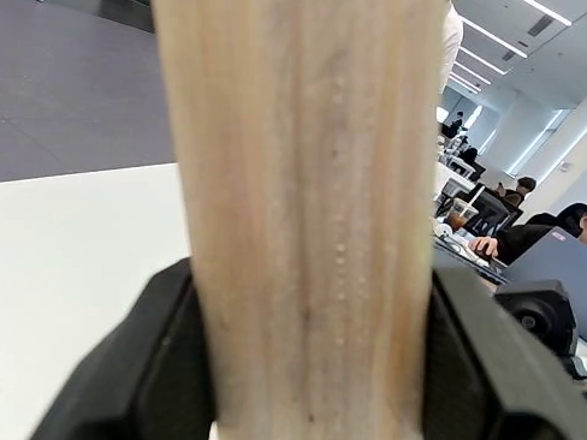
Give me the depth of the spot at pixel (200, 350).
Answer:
2.8 in
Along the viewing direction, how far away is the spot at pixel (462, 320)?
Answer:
2.4 in
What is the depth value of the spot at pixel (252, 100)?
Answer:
2.2 in
